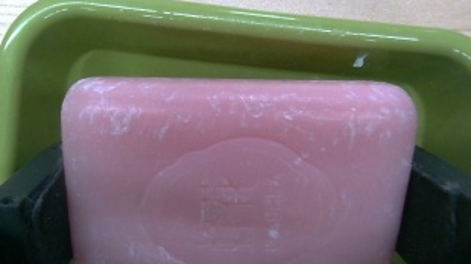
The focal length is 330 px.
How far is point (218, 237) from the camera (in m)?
0.072
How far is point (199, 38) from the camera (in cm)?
8.0
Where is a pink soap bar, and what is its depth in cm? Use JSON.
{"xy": [237, 188], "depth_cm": 7.0}
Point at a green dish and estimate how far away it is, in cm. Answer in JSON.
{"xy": [252, 22], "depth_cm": 7.2}
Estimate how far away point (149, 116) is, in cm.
6.5
